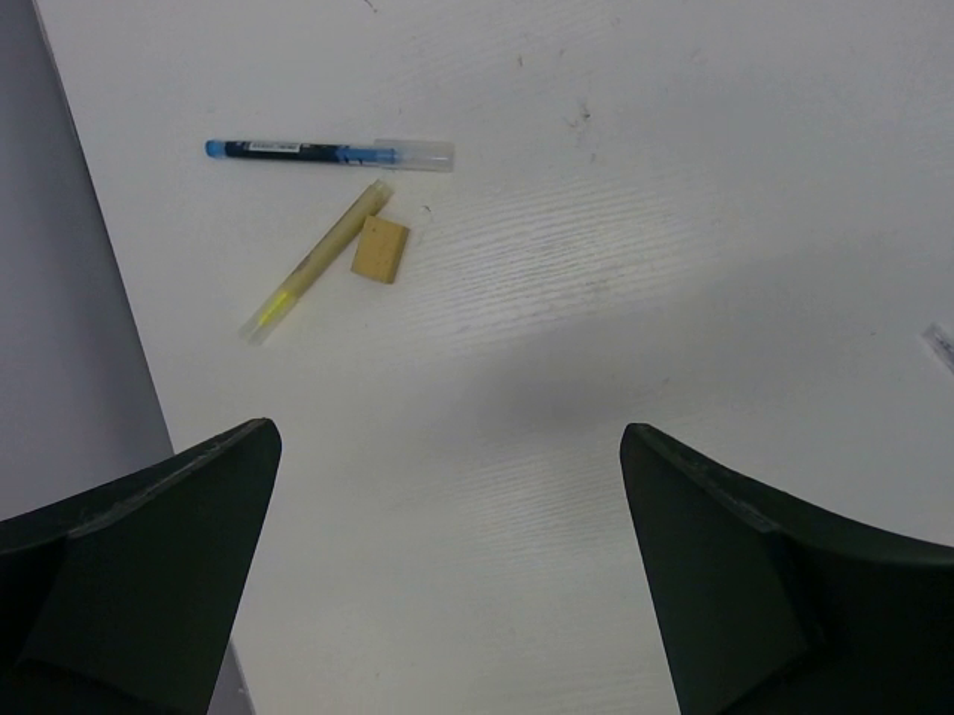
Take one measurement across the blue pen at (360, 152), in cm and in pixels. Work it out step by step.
Physical span ≈ 14.2 cm
Edges: (206, 146), (451, 157)
Apparent span = √((451 - 206)² + (157 - 146)²) = 245 px
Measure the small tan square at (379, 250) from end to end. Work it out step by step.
Physical span ≈ 3.3 cm
Edges: (371, 279), (389, 220)
Apparent span = √((389 - 371)² + (279 - 220)²) = 62 px
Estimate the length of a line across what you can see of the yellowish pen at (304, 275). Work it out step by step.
Physical span ≈ 12.0 cm
Edges: (247, 340), (385, 185)
Apparent span = √((385 - 247)² + (340 - 185)²) = 208 px
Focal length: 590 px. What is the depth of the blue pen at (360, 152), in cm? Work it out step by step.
Depth = focal length × physical span / apparent span = 590 × 14.2 / 245 = 34.2 cm
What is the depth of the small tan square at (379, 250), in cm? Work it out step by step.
Depth = focal length × physical span / apparent span = 590 × 3.3 / 62 = 31.4 cm
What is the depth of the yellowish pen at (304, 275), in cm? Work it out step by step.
Depth = focal length × physical span / apparent span = 590 × 12.0 / 208 = 34.0 cm
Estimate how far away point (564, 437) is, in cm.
31.7
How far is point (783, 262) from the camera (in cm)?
29.0
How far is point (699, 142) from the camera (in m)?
0.291
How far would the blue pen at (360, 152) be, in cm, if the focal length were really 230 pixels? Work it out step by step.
Depth = focal length × physical span / apparent span = 230 × 14.2 / 245 = 13.3 cm
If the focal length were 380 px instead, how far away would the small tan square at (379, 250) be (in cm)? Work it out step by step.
Depth = focal length × physical span / apparent span = 380 × 3.3 / 62 = 20.2 cm
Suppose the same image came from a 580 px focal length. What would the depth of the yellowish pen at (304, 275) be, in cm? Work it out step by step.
Depth = focal length × physical span / apparent span = 580 × 12.0 / 208 = 33.5 cm
